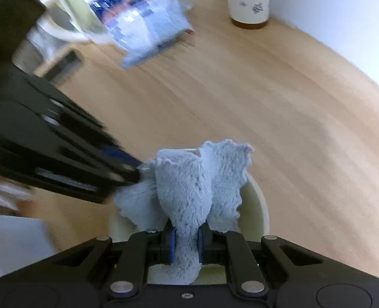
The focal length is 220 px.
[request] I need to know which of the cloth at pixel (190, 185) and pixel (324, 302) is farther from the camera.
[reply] The cloth at pixel (190, 185)
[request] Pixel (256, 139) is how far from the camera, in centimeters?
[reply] About 24.0 centimeters
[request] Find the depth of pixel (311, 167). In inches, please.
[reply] About 8.4 inches
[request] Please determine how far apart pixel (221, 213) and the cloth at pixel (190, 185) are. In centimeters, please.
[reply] About 3.0 centimeters
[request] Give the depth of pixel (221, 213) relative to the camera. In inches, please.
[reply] About 5.0 inches
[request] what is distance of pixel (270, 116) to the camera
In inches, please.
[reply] About 9.8 inches
